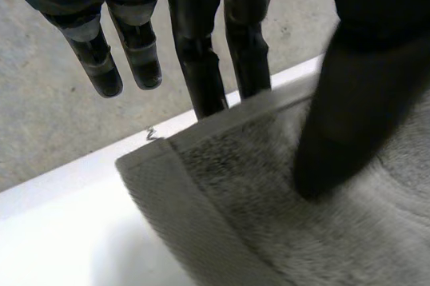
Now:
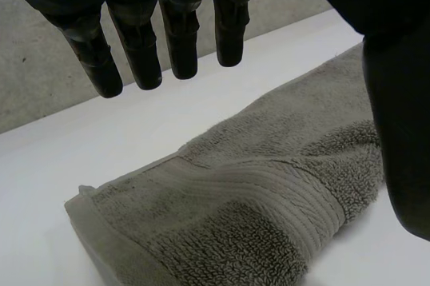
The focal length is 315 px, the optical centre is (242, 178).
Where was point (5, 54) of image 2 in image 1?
[53, 85]
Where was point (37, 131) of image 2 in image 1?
[87, 168]
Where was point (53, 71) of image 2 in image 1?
[103, 101]
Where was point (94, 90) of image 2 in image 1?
[145, 121]
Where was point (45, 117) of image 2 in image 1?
[93, 153]
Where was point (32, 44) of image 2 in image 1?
[82, 72]
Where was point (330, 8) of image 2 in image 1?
hidden
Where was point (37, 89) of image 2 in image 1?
[85, 121]
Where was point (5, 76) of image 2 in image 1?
[52, 108]
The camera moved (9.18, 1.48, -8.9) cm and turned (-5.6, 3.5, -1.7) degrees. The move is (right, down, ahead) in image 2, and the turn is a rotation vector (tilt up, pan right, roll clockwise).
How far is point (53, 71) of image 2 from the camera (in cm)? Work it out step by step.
In image 1: (103, 101)
Lens distortion: small
With the camera's turn undone = (103, 101) rotated by (5.6, -3.5, 1.7) degrees = (78, 60)
Parallax in x = 78 - 53 = 25 px
Pixels from centre = 78 - 242 = -164 px
Depth = (focal length * move right - pixels from centre * move ahead) / parallax = (315 * 9.18 - (-164) * (-8.9)) / 25 = (2891.7 - 1459.6) / 25 = 1432.1 / 25 = 57.3 cm
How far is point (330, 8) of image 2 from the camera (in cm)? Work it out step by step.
In image 1: hidden, so can't triangulate
Estimated depth: about 86.7 cm
